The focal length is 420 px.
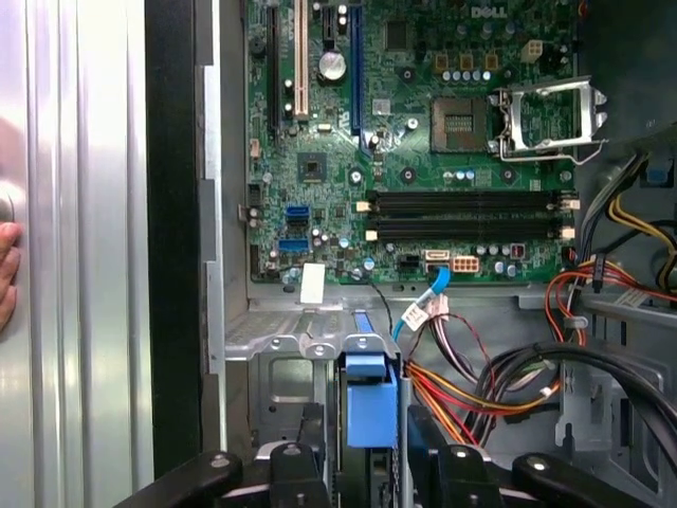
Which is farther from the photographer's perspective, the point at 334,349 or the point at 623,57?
the point at 623,57

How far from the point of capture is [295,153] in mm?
311

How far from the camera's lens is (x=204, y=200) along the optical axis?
0.531 feet

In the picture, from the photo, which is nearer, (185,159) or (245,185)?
(185,159)

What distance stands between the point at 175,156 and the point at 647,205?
344mm

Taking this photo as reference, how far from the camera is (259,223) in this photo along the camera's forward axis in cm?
31.1

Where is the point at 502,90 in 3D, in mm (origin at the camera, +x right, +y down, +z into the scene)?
(121, -124, 305)

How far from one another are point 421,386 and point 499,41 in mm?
256

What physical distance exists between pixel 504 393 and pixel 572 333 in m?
0.073

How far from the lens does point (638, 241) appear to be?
32.3 centimetres

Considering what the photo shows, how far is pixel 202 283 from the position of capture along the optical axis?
16.1 centimetres

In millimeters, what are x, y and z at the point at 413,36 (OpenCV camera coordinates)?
(56, -167, 310)

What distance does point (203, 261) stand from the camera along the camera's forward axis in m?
0.162

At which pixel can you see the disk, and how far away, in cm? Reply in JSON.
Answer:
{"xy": [370, 397], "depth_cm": 17.5}

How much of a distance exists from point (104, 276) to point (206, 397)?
0.732 feet

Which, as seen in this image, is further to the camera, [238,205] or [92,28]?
[92,28]

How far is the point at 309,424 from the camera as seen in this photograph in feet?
0.408

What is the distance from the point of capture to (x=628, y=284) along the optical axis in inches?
10.70
